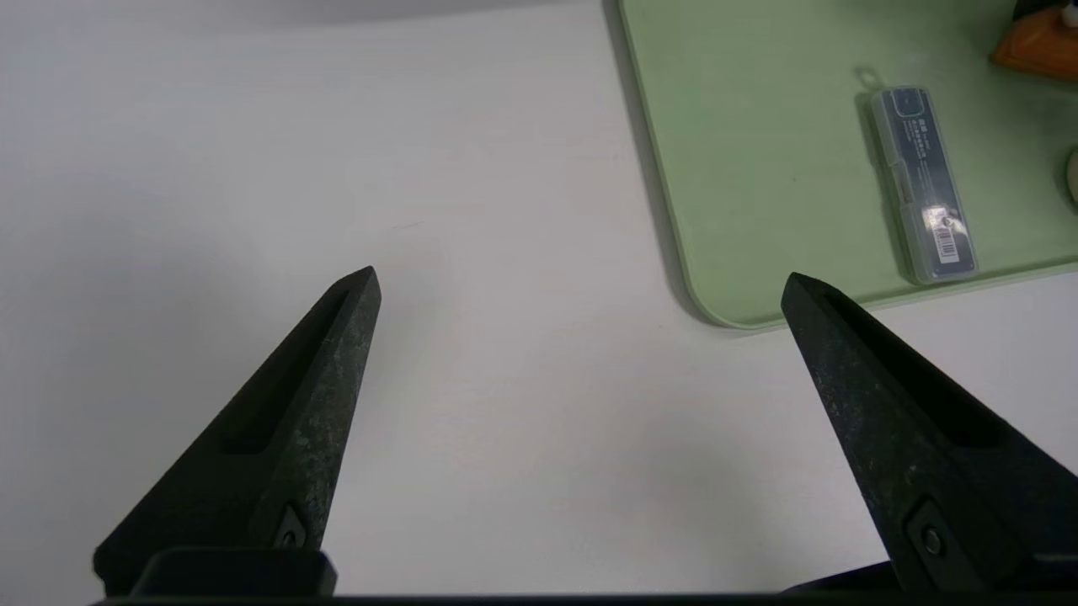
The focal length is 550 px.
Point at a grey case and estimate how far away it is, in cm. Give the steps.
Position in the image: (924, 185)
Endpoints: (896, 86), (949, 281)
Apparent span = √((949 - 896)² + (281 - 86)²) = 202 px
Actual span ≈ 12.6 cm
Distance from the camera = focal length × actual span / apparent span = 550 × 12.6 / 202 = 34.3 cm
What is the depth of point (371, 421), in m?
0.286
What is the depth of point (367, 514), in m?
0.278
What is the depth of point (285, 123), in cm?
30.8
